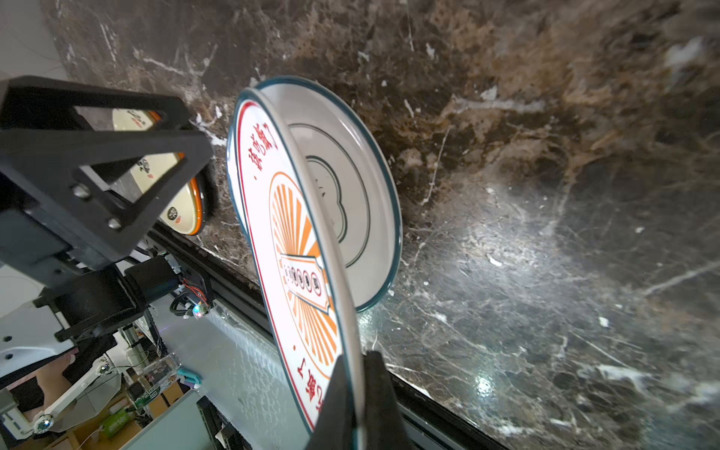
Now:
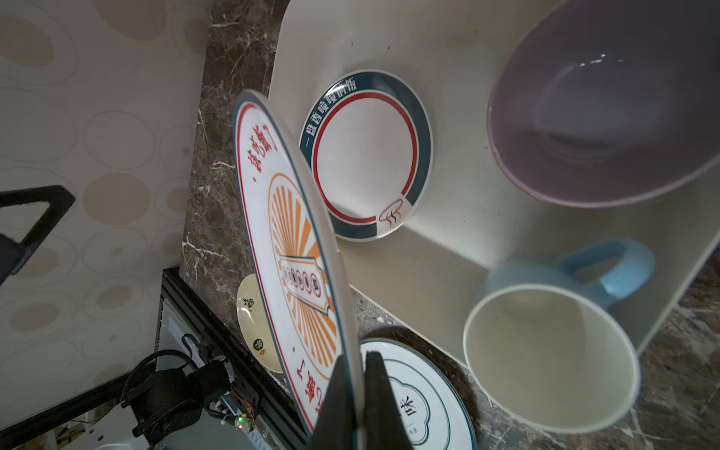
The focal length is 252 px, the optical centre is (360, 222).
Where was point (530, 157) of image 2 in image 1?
out of view
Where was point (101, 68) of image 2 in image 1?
out of view
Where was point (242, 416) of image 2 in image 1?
[197, 305]
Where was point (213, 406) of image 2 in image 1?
[180, 308]
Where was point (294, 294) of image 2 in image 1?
moved
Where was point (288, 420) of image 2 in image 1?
[234, 290]
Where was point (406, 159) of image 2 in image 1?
out of view
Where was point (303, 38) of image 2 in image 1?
out of view
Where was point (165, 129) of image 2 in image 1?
out of view
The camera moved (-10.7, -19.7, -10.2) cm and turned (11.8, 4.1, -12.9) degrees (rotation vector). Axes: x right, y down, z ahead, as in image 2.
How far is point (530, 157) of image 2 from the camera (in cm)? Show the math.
Same point in image 1: out of view, so can't triangulate
Depth by eye ~ 17.9 cm
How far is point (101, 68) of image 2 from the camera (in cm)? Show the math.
Same point in image 1: out of view, so can't triangulate
Depth by eye ~ 42.9 cm
